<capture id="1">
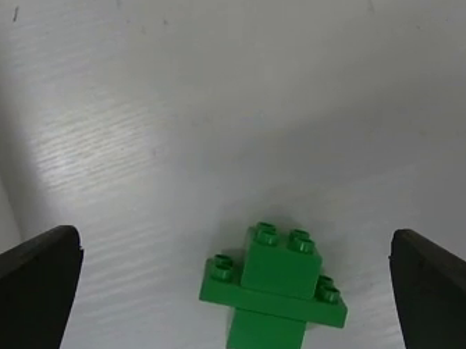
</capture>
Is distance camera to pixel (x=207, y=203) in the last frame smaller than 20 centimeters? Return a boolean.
false
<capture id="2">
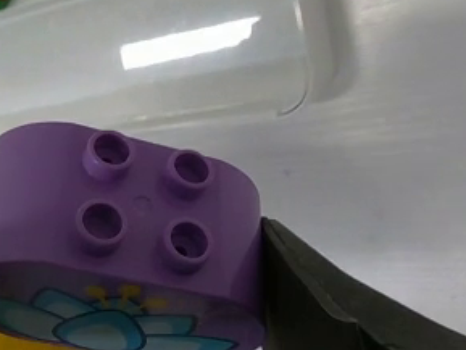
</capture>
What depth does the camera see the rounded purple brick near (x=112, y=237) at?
11.3 centimeters
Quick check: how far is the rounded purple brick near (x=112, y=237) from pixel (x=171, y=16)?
25.2 centimeters
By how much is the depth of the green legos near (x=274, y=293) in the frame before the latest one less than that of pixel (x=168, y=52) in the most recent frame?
12.2 centimeters
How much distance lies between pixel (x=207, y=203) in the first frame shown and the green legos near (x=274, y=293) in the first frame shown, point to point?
5.4 centimeters
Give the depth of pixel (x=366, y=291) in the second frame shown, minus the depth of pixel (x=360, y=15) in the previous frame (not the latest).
-14.3 centimeters
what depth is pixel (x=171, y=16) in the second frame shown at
34.4 centimeters
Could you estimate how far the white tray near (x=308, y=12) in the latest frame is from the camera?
31.2 centimeters
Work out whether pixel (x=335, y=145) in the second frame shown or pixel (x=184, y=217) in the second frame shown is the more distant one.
pixel (x=335, y=145) in the second frame shown
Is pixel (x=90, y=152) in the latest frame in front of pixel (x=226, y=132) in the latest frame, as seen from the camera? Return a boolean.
true
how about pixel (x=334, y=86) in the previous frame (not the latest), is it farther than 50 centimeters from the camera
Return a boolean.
false
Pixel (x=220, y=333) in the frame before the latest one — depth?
26.3 centimeters
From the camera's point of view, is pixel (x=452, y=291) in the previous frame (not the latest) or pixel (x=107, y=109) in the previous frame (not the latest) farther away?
pixel (x=107, y=109) in the previous frame (not the latest)
